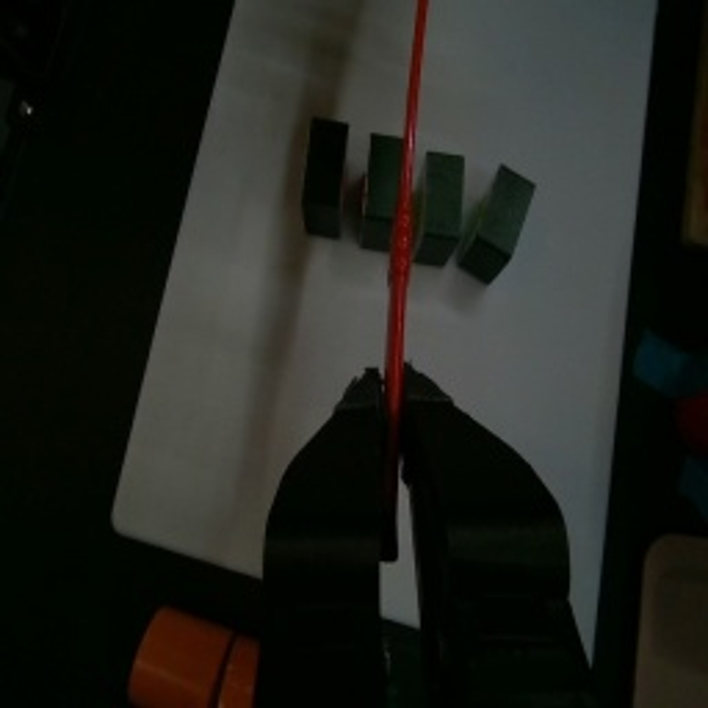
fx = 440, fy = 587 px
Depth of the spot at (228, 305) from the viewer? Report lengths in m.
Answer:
About 0.243 m from the camera.
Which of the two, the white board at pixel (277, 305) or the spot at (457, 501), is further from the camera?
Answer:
the white board at pixel (277, 305)
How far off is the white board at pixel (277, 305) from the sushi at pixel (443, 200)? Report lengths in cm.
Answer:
Roughly 9.9 cm in a straight line.
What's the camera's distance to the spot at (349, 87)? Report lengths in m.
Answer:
Estimated at 0.269 m.
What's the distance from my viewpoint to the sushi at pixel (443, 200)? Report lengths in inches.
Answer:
Looks like 8.4 in.
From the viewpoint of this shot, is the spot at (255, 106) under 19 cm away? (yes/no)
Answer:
no
